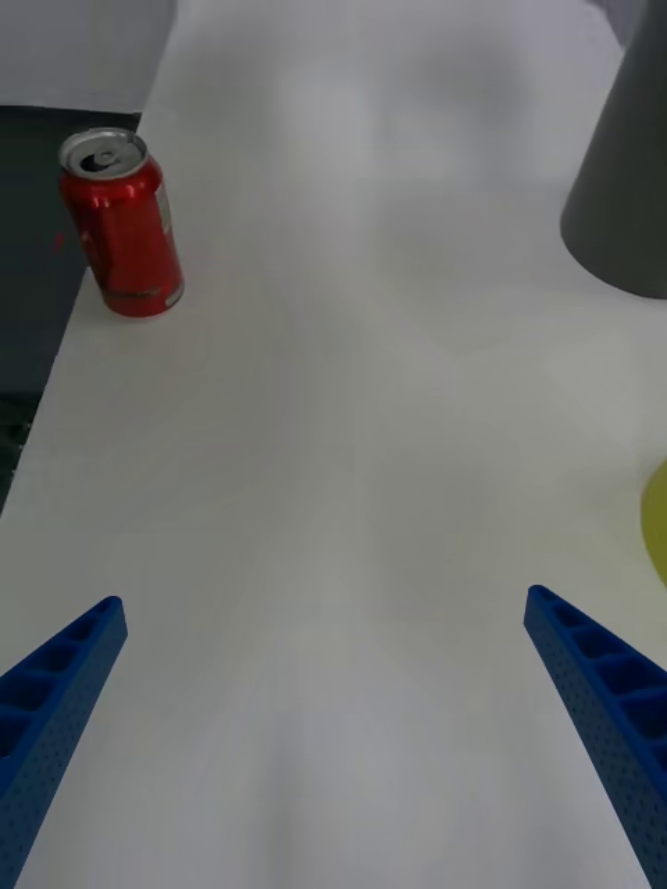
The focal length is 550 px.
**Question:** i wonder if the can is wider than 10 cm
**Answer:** no

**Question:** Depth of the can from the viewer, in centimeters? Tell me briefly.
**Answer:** I'd estimate 36 cm.

